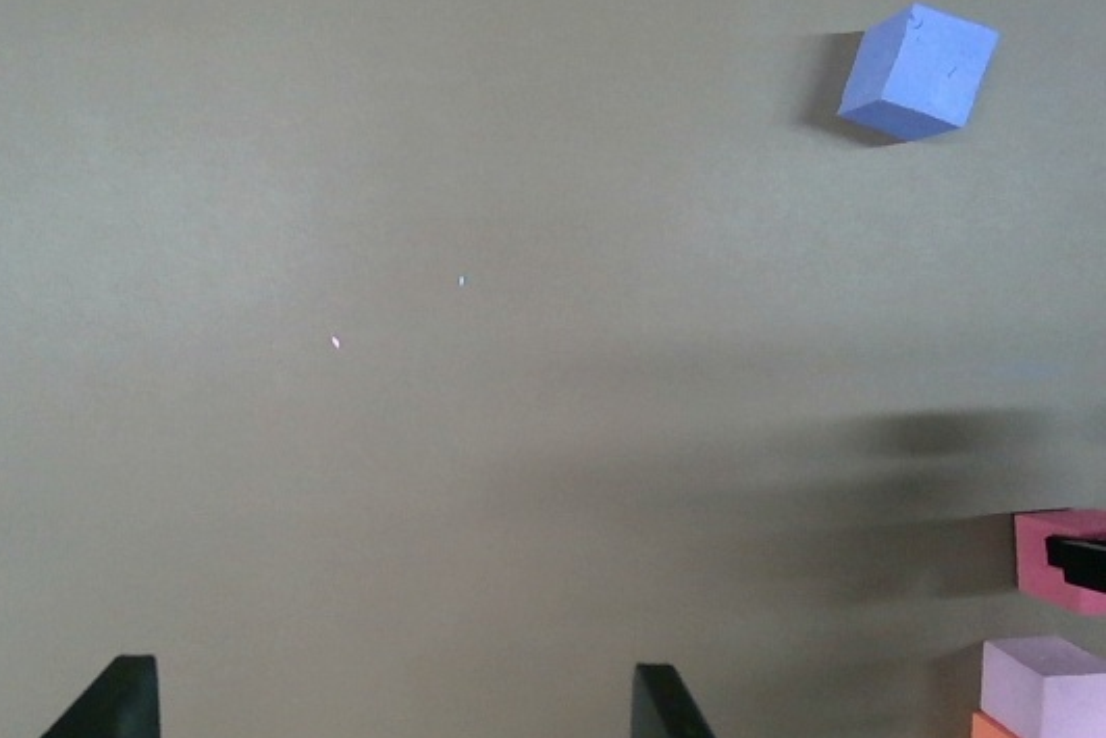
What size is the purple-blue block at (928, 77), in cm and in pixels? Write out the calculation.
Real span ≈ 8.0 cm
Edge pixels: (859, 52), (976, 95)
Apparent span = √((976 − 859)² + (95 − 52)²) = 125 px
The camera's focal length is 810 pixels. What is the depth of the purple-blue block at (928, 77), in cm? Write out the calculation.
Depth = focal length × real span / apparent span = 810 × 8.0 / 125 = 51.8 cm
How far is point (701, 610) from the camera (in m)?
0.621
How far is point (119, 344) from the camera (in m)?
0.579
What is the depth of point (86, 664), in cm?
61.3
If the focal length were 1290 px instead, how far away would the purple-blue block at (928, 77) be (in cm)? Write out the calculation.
Depth = focal length × real span / apparent span = 1290 × 8.0 / 125 = 82.6 cm
